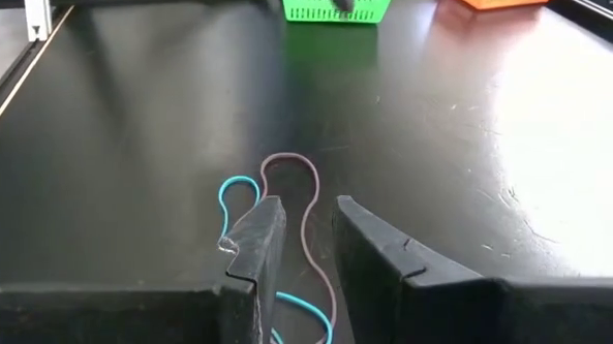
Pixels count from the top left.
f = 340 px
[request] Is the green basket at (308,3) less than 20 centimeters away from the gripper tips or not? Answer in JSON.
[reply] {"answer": false}
